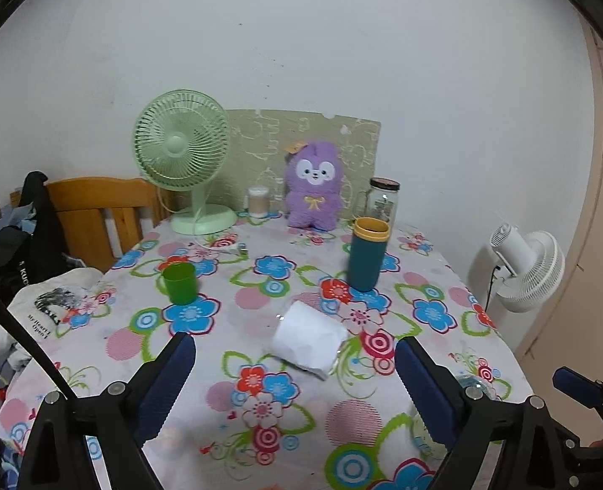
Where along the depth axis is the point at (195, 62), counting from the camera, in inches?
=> Roughly 21 inches from the viewpoint.
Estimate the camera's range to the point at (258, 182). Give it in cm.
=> It's roughly 69 centimetres from the lens.
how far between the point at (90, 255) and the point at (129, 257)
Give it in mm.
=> About 529 millimetres apart.
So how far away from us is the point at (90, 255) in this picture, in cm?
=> It's 74 centimetres away.
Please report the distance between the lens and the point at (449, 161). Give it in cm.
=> Roughly 65 centimetres.
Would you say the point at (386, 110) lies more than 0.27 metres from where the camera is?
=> Yes
